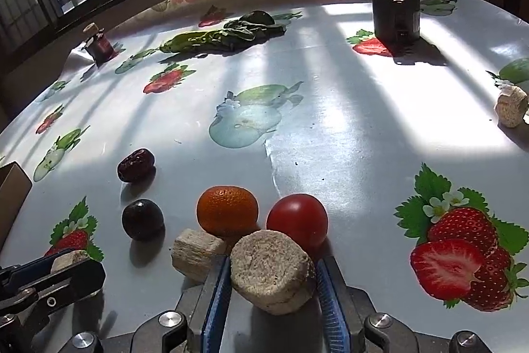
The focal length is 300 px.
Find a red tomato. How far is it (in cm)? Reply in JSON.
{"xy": [299, 217], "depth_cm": 13.4}
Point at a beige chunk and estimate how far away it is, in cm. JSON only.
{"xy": [271, 271], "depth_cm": 10.5}
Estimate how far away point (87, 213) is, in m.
0.208
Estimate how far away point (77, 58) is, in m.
0.578
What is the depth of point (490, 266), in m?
0.113
